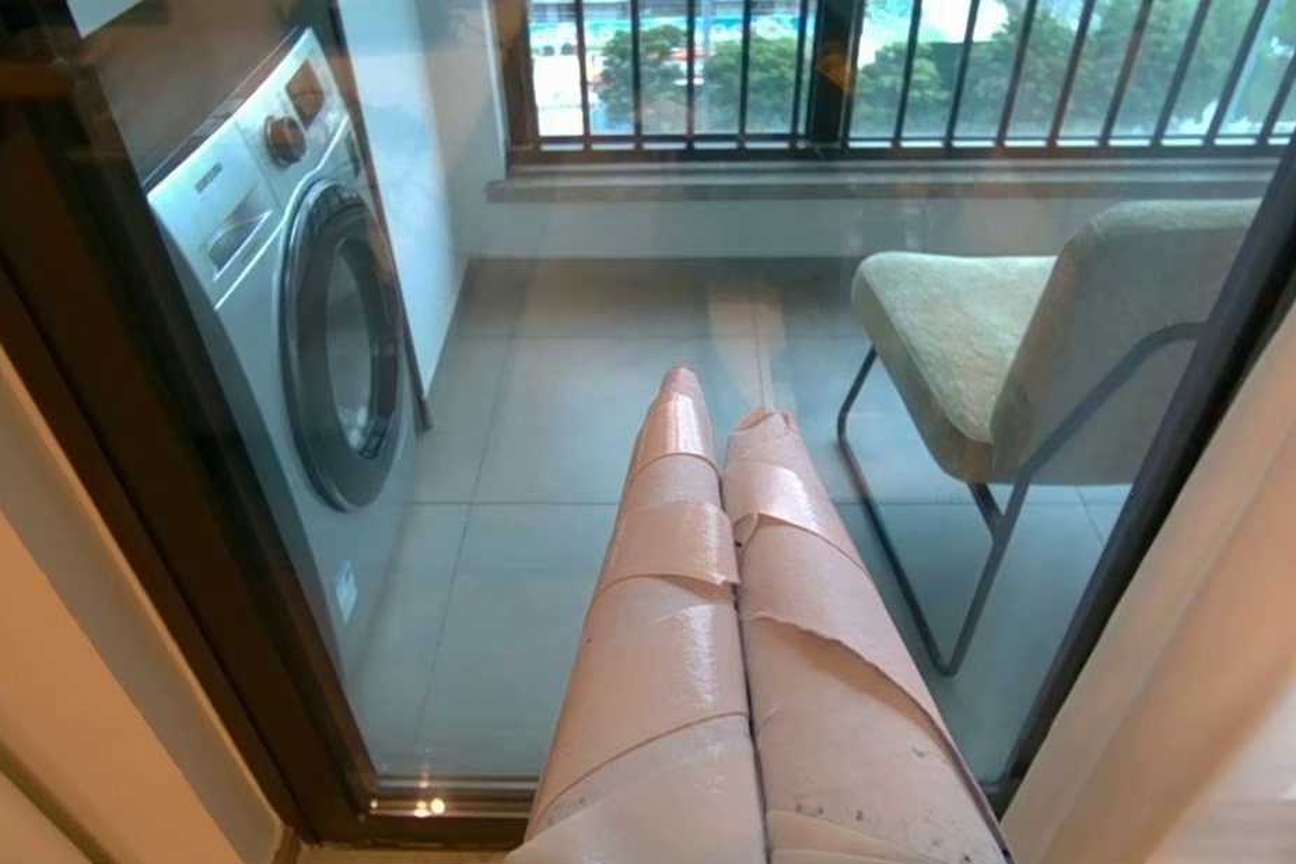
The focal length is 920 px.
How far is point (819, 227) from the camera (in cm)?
71.2
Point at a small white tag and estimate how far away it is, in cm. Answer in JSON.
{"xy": [342, 579], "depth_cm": 104.5}
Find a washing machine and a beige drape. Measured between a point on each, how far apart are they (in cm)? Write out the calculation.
Washing machine: at (262, 198), depth ≈ 71.8 cm
Beige drape: at (1282, 775), depth ≈ 86.1 cm
Offset in the image plane ≈ 104.1 cm
Depth offset = 86.1 - 71.8 = 14.3 cm
Total distance = √(offset in the image plane² + depth offset²) = √(104.1² + 14.3²) = 105.1 cm
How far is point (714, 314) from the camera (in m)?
0.775
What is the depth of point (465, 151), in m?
0.692
